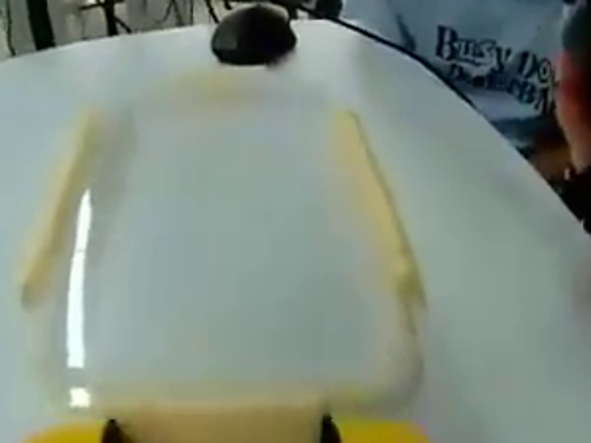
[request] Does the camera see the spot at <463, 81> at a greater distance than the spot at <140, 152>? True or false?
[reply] True.
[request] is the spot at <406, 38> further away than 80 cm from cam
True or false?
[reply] False.
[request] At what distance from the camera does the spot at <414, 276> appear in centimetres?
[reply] The camera is separated from the spot at <414, 276> by 17.5 cm.
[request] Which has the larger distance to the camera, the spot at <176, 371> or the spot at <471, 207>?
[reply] In this photo, of the spot at <176, 371> and the spot at <471, 207>, the more distant one is the spot at <471, 207>.
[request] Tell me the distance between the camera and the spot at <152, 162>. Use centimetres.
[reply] The spot at <152, 162> is at a depth of 21.3 cm.
